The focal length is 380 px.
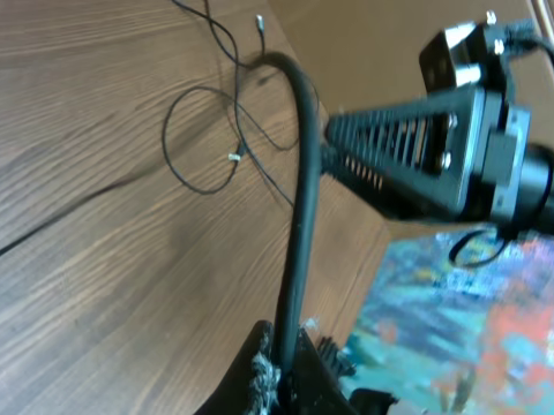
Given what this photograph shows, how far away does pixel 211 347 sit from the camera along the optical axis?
500 millimetres

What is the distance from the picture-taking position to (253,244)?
603mm

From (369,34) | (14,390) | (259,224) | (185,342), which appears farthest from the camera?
(369,34)

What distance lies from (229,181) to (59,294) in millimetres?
290

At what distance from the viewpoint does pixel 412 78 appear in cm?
75.8

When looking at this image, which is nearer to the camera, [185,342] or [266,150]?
[185,342]

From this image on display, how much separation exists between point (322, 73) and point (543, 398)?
3.501 ft

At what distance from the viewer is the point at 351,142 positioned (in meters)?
0.20

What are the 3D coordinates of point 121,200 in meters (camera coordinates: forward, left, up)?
(0.459, 0.189, 0.009)

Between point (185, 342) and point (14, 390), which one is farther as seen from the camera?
point (185, 342)

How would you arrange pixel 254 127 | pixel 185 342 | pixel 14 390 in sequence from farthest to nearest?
pixel 254 127
pixel 185 342
pixel 14 390

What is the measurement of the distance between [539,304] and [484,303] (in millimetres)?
121

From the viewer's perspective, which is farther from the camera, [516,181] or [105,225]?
[105,225]

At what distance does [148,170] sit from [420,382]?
1164mm

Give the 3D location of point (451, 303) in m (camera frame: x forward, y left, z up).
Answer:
(1.005, -0.474, -0.262)

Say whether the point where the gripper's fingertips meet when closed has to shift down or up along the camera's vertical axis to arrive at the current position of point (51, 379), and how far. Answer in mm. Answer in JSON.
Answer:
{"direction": "down", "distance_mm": 132}

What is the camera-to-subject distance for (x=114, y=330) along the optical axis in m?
0.42

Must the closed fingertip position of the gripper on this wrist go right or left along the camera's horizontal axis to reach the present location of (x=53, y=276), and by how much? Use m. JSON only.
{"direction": "left", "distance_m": 0.229}

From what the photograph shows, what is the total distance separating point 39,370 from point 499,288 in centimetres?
95.6

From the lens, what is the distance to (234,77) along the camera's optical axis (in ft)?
2.21

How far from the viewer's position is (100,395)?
15.32 inches

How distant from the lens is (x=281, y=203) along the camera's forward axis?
677 millimetres

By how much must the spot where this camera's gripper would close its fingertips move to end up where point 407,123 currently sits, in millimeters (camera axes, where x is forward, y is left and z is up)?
(105, -70, 79)

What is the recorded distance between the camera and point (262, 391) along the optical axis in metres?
0.06

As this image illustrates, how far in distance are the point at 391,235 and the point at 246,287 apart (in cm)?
53.3

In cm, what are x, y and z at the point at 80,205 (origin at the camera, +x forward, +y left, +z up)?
(42.2, 22.0, 0.2)

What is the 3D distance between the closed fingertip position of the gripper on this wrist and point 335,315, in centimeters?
65.1
